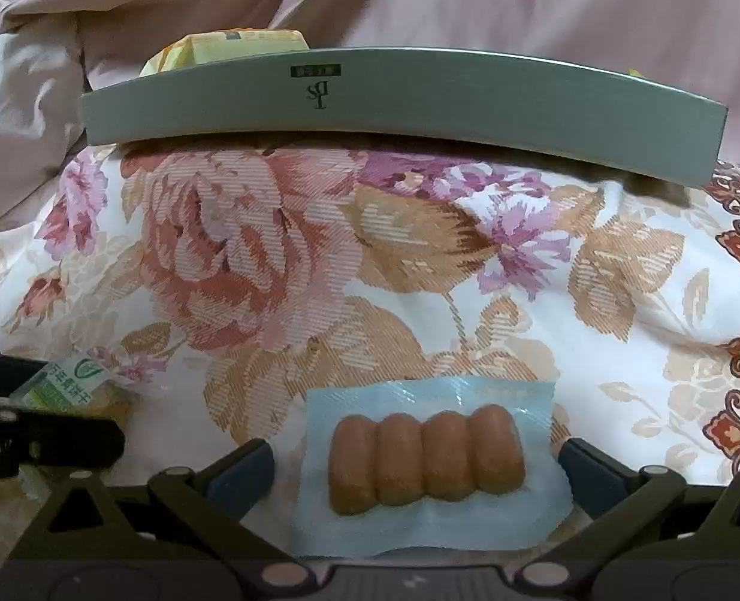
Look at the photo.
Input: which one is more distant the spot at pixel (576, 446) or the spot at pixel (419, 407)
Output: The spot at pixel (419, 407)
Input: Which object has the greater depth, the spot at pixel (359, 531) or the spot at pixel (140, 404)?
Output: The spot at pixel (140, 404)
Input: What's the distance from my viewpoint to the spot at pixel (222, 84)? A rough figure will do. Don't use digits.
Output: Eighteen centimetres
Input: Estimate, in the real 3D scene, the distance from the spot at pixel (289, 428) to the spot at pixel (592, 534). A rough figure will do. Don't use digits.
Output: Twelve centimetres
